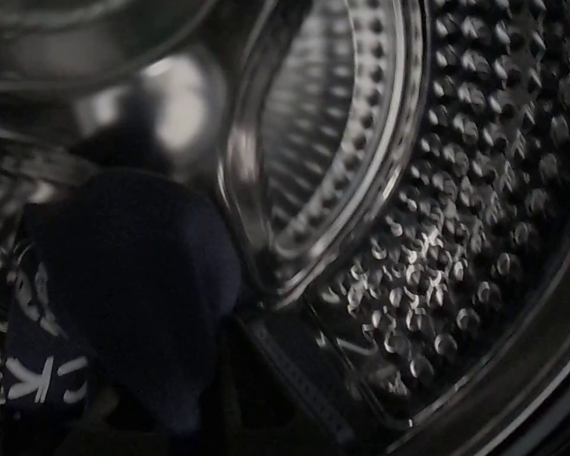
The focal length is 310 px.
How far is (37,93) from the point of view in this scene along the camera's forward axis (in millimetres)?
129

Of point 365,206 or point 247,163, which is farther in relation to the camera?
point 365,206

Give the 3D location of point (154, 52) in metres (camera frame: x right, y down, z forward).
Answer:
(-0.070, -0.098, 0.144)

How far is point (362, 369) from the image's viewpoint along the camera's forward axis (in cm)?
29.4

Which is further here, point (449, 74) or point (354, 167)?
point (354, 167)

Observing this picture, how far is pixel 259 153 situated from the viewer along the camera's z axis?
22.5 centimetres

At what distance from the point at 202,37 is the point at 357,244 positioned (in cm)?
26.5

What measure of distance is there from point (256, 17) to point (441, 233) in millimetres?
245

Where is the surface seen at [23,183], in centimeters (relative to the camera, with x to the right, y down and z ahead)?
(-18.1, -2.3, 16.5)

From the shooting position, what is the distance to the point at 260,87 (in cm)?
19.3

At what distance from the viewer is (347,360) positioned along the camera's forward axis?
0.306 metres

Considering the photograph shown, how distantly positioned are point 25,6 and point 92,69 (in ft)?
0.188

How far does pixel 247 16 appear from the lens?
0.160 m

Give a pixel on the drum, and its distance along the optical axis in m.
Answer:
[453, 51], 0.238 m

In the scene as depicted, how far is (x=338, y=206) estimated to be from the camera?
0.340 m

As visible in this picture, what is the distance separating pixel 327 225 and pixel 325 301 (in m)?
0.083

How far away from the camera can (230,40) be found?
162 mm

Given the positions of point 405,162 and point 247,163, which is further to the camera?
point 405,162
